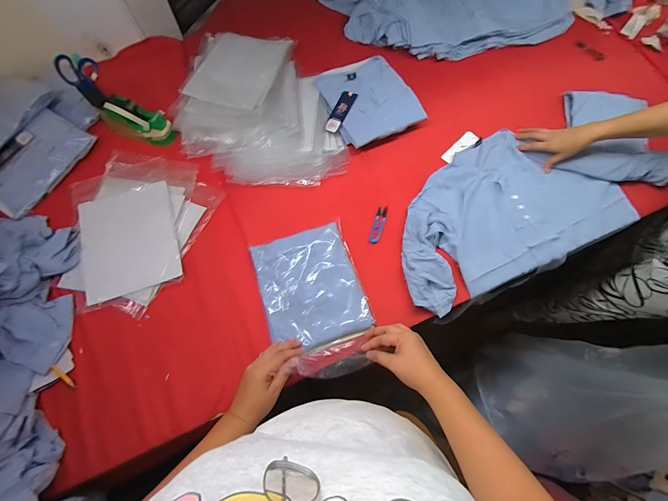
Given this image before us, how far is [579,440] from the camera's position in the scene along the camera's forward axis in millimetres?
905

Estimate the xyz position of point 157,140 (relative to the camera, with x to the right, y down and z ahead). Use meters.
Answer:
(-0.465, -0.289, 0.790)

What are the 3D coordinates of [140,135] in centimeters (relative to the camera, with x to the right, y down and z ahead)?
(-52.5, -31.1, 81.4)

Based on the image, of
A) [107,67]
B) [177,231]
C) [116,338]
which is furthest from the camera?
[107,67]

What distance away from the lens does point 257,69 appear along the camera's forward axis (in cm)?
82.5

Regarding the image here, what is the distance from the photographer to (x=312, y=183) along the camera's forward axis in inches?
29.16

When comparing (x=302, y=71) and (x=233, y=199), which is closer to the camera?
(x=233, y=199)

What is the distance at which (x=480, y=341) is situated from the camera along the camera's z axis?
1.435m

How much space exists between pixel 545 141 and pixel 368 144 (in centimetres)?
44.1

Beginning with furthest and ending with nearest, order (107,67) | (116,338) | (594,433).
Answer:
(594,433), (107,67), (116,338)

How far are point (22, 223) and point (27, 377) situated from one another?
36.2 centimetres

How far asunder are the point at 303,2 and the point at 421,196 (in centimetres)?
82.0

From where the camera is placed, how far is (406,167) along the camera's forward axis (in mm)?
789

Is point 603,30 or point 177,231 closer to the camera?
point 177,231

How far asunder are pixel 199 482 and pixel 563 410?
1.078 metres

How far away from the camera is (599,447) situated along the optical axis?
2.853 ft

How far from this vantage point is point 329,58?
0.904 m

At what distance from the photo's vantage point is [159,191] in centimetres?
75.3

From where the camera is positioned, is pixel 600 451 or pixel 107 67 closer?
pixel 107 67

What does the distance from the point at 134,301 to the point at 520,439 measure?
128.3cm

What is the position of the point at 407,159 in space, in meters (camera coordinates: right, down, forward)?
(0.197, -0.240, 0.796)

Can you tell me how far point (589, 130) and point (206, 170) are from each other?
0.927 m

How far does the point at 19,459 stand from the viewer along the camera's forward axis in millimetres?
496
